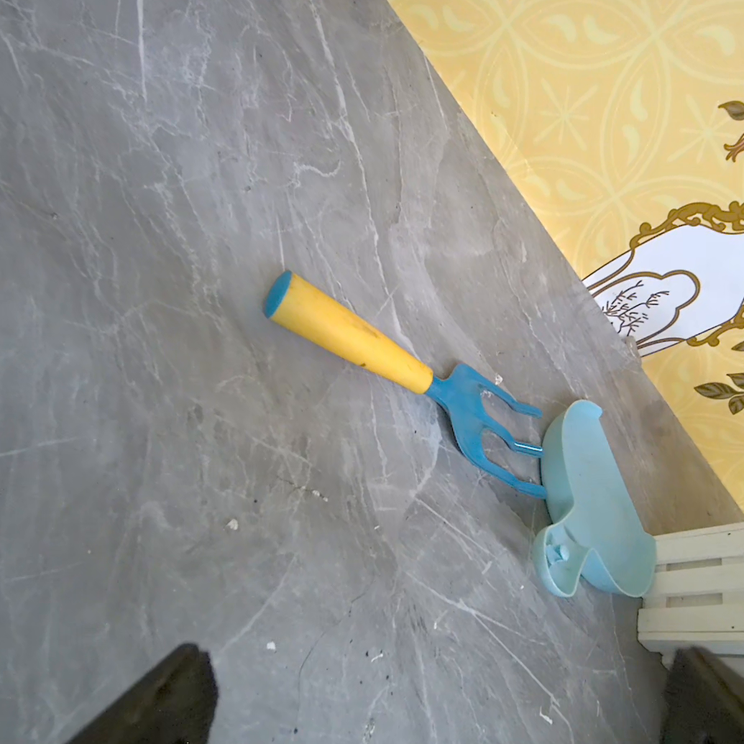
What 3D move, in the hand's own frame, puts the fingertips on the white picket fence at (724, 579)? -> right by 21.9 cm, down by 18.8 cm, forward by 20.5 cm
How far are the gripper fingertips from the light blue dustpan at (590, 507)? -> approximately 32.7 cm
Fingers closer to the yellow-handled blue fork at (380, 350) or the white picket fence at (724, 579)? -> the yellow-handled blue fork
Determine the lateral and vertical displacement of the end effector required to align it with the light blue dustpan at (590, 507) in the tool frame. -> right by 12.9 cm, down by 16.2 cm
